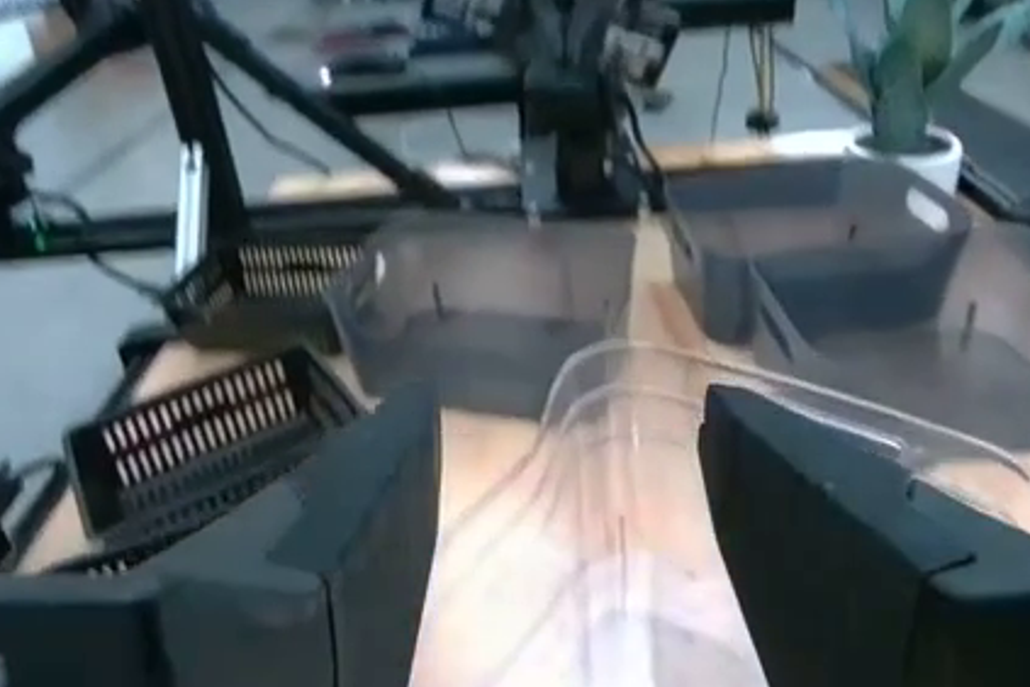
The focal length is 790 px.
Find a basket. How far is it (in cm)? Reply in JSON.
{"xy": [166, 461], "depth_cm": 50.9}
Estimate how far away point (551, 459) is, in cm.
48.5
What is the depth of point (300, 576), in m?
0.06
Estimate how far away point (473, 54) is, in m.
1.18
